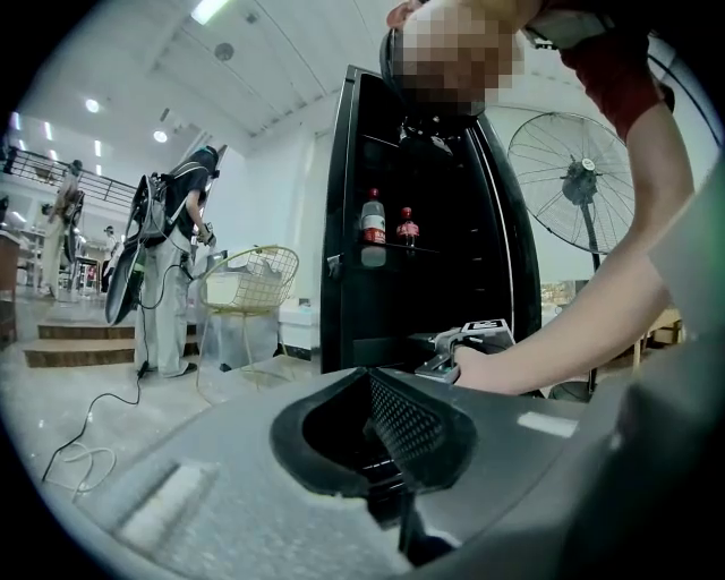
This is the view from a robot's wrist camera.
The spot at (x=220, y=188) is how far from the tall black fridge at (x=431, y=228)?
3.422 m.
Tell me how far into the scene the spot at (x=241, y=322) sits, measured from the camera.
1.027 m.
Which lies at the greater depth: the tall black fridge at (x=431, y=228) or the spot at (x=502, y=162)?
The tall black fridge at (x=431, y=228).
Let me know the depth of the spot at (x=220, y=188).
2.120 m.
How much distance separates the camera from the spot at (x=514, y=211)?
0.267 m.
